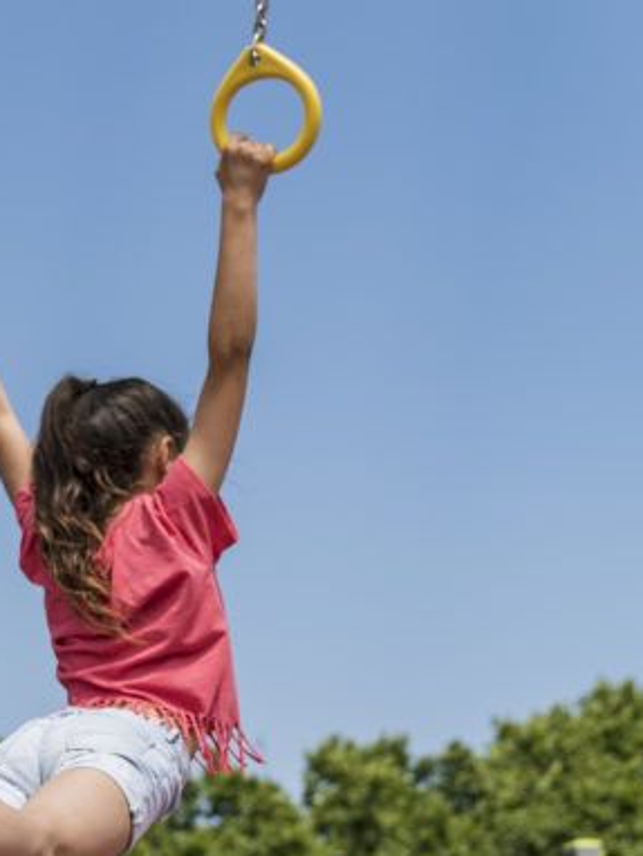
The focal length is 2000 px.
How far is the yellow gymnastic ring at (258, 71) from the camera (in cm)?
348.2
